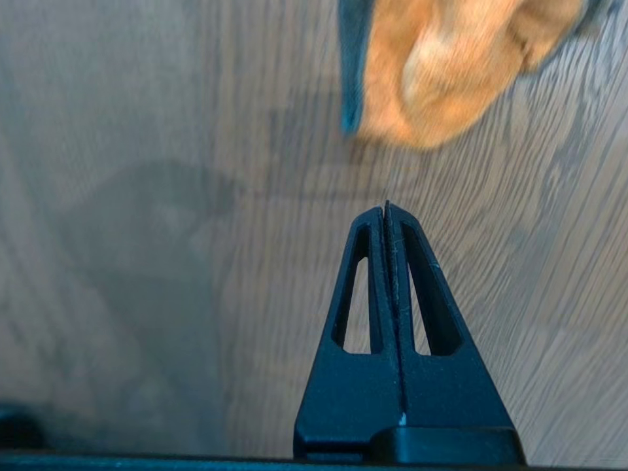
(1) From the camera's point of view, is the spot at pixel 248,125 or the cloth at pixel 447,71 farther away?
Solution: the spot at pixel 248,125
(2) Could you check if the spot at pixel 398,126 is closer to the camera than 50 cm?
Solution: yes
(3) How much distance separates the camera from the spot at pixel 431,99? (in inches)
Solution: about 9.2 in
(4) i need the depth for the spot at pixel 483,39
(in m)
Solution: about 0.197 m
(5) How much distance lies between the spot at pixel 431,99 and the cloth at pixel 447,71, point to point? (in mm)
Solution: about 23 mm
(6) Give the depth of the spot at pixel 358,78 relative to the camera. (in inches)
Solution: about 9.8 in
